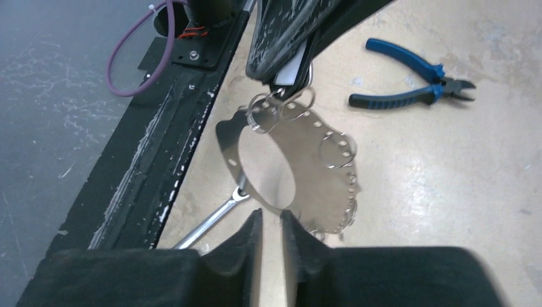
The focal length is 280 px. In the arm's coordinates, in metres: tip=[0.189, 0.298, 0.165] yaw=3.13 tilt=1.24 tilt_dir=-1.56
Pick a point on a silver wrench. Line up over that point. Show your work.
Silver wrench: at (196, 235)
Where the gripper would land: (283, 243)
Gap right in the picture ≈ -0.092 m
Gap up in the picture ≈ 0.009 m
Picture right, in the arm's axes = (cos(yaw), sin(yaw)) = (cos(3.13), sin(3.13)) = (-1.000, 0.012)
Picture up, in the arm's axes = (-sin(yaw), cos(yaw)) = (-0.012, -1.000)
Move = gap right × picture right + gap up × picture up = -0.092 × (-1.000, 0.012) + 0.009 × (-0.012, -1.000) = (0.092, -0.010) m
Target = tip + move = (0.189, 0.298) + (0.092, -0.010) = (0.281, 0.288) m
Length of the move = √(0.092² + (-0.010)²) = 0.093 m
Lined up before the move (within 0.02 m)? 0.093 ≥ 0.02, so no
